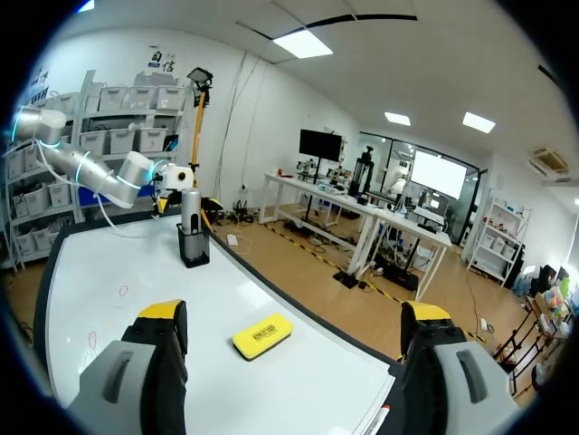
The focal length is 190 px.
the point at (234, 206) camera distance ... 3.00 metres.
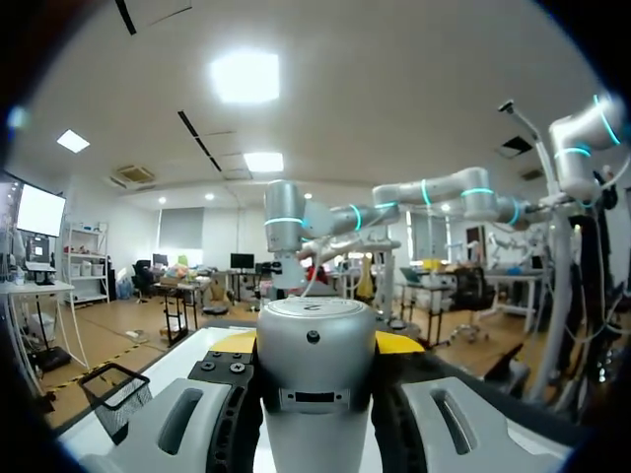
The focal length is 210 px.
the point at (207, 158) camera distance ... 2.84 metres.
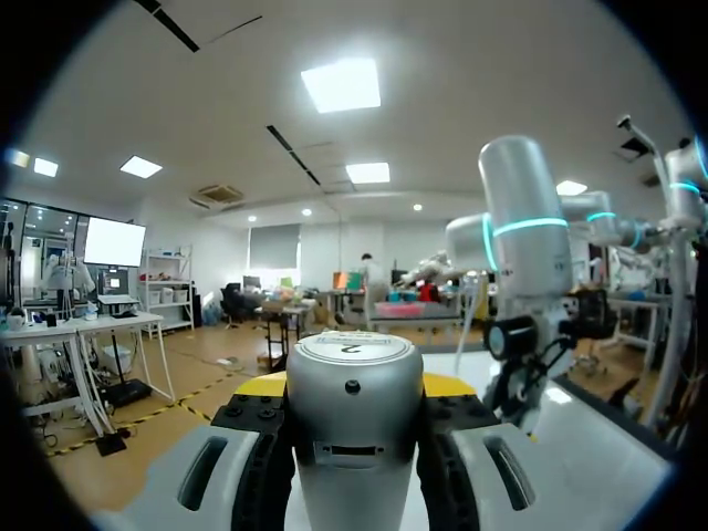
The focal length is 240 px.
the point at (420, 129) camera distance ... 2.20 metres.
